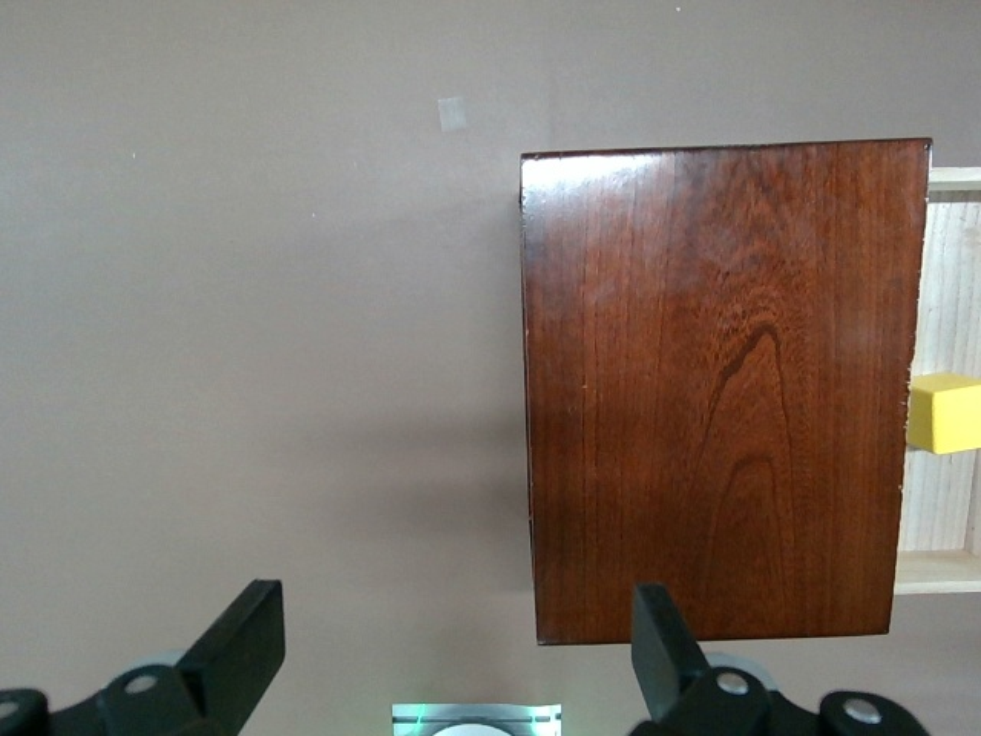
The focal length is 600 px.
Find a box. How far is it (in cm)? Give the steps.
Location: (713, 384)
Edge pixels: (723, 147), (738, 638)
Size in the image = √((738 - 723)² + (638 - 147)²) = 491 px
Physical size ≈ 33.8 cm
Distance from the camera = focal length × physical size / size in the image = 600 × 33.8 / 491 = 41.3 cm
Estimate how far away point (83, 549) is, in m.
0.65
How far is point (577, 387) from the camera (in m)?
0.40
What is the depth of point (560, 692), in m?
0.67
